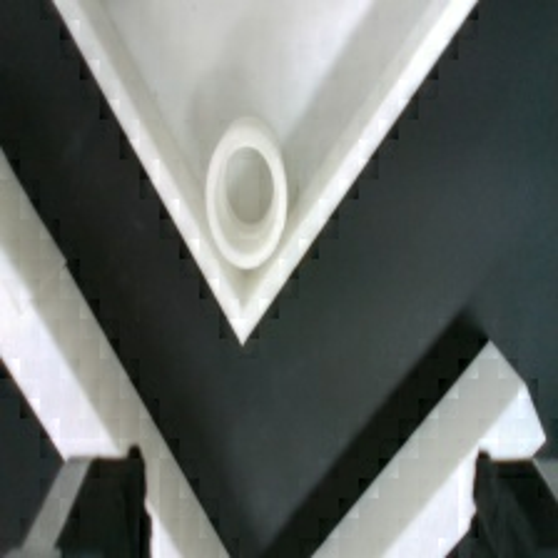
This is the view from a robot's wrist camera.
The round white corner socket at (247, 245) is approximately 2.9 cm in width.
